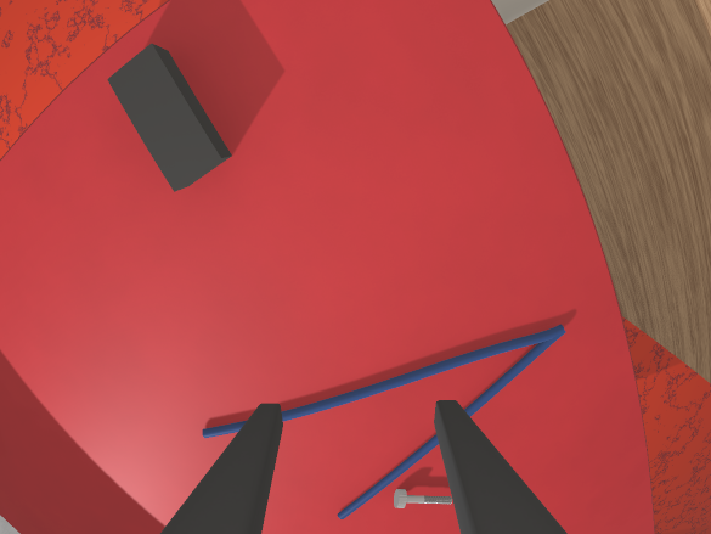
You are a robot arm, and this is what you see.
**Question:** Quick one: the block at (168, 117) or pixel (133, 22), which is farther out from the camera? Reply in plain English.
**Answer:** Out of pixel (133, 22) and the block at (168, 117), the one further from the camera is pixel (133, 22).

**Question:** Depth estimate for the bolt at (404, 496), please. A rough figure will do. Reply in plain English.
**Answer:** The bolt at (404, 496) sits 10 inches from the camera.

**Question:** Please estimate how far the bolt at (404, 496) lies from the block at (168, 117). A rough figure will do. Reply in plain English.
**Answer:** As the crow flies, the bolt at (404, 496) to the block at (168, 117) is 11 inches.

**Question:** Which of these is closer to the viewer: pixel (206, 284) or pixel (367, 16)? Reply in plain English.
**Answer:** Pixel (206, 284) and pixel (367, 16) differ in depth, and the closer of them is pixel (367, 16).

**Question:** Pixel (602, 204) and pixel (130, 134): which is further from the camera? Reply in plain English.
**Answer:** Measured from the camera, the farther of pixel (602, 204) and pixel (130, 134) is pixel (602, 204).

